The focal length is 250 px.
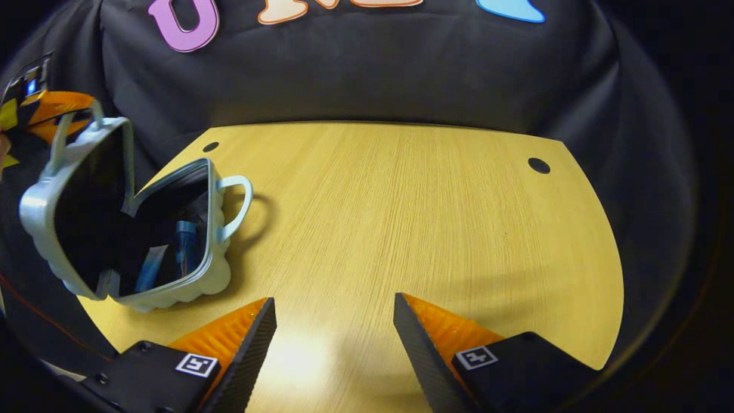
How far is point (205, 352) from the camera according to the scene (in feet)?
0.225

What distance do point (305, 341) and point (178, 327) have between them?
220 mm

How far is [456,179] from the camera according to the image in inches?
17.81

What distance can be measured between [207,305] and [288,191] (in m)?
0.285

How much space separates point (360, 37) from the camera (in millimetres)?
414

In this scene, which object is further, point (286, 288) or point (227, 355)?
point (286, 288)

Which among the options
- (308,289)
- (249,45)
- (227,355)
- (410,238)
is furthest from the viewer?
(249,45)

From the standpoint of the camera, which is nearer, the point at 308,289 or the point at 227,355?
the point at 227,355

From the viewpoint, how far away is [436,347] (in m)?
0.087

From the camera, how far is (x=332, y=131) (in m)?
0.609

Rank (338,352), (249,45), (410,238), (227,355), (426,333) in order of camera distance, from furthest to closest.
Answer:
(249,45), (410,238), (338,352), (426,333), (227,355)

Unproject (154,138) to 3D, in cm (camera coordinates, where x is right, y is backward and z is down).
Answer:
(-92.4, -72.3, -34.7)

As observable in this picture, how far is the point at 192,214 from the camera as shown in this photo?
1.305ft

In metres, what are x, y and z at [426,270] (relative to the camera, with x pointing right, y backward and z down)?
(0.086, -0.326, 0.101)

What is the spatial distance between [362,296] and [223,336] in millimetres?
236

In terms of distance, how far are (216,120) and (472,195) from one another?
81.3 centimetres

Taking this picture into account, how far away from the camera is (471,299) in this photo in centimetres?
28.7

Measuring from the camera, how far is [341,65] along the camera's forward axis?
1.580 ft

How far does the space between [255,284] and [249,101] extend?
593 millimetres

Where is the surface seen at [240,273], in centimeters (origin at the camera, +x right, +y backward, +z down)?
(-19.5, -33.2, 12.2)

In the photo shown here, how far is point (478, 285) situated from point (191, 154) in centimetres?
86.2

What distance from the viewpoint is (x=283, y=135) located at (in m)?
0.626

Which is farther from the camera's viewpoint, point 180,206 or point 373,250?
point 180,206
